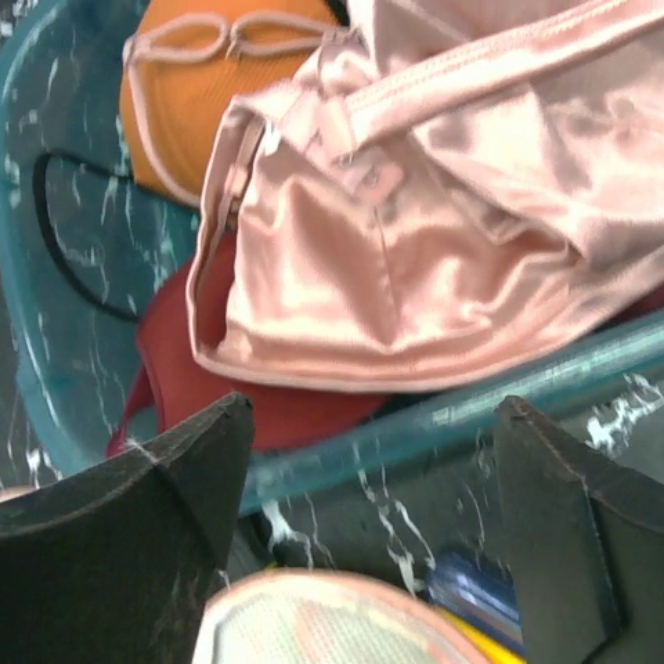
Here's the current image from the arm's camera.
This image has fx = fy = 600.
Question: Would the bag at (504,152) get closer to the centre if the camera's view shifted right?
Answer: yes

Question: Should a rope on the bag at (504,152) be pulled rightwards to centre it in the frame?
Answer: no

